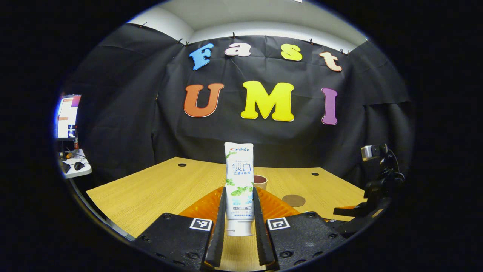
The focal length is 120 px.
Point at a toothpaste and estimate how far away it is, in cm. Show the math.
Pixel: (239, 181)
Opposite edges: (225, 189), (253, 189)
Span in the image = 253 - 225 = 28 px
Physical span ~ 3.0 cm
Depth = focal length * physical span / span in the image = 120 * 3.0 / 28 = 12.9 cm
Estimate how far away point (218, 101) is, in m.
0.757
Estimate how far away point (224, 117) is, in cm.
75.5
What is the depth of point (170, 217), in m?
0.058
